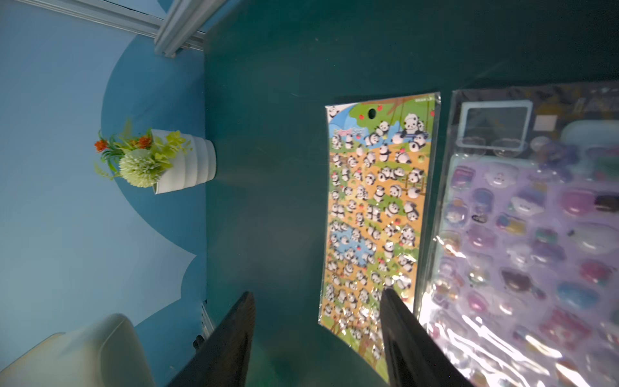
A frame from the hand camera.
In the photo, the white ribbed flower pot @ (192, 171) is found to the left of the gripper.
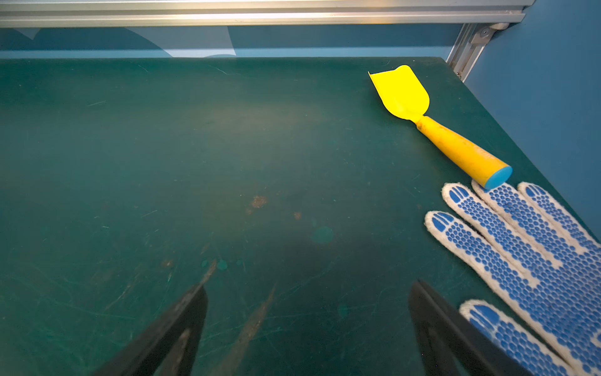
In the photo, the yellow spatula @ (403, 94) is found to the right of the gripper.
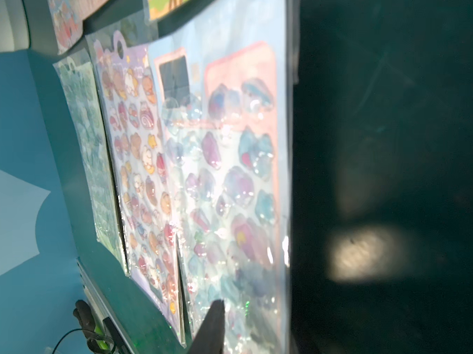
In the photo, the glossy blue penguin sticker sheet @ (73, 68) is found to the left of the gripper.
